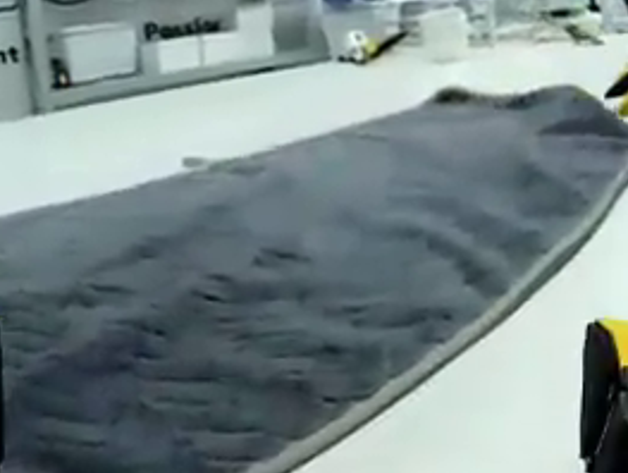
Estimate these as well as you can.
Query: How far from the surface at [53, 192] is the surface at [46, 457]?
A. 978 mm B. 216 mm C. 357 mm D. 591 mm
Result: C.
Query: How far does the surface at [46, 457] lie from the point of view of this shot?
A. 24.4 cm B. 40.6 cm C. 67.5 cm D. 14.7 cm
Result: D.
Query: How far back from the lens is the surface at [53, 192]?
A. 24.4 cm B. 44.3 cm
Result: B.
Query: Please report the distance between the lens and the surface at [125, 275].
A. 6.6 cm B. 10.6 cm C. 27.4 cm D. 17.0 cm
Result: C.
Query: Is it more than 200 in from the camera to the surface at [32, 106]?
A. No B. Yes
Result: A.
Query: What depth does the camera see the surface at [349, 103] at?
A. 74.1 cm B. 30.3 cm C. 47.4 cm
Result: A.
